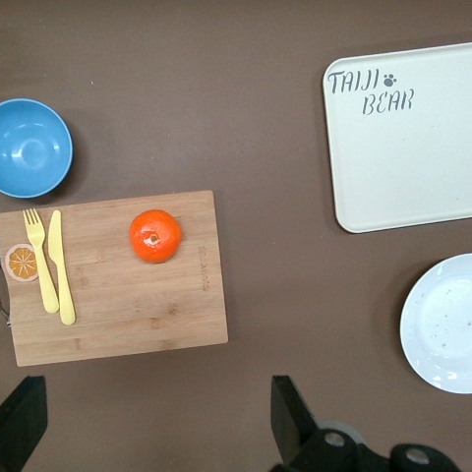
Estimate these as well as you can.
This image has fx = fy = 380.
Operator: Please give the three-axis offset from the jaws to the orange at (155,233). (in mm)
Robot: left: 29 mm, up: 40 mm, forward: 356 mm
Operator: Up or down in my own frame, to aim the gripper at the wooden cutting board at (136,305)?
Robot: down
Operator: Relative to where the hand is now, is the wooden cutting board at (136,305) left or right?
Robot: left
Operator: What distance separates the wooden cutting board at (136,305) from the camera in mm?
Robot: 581 mm
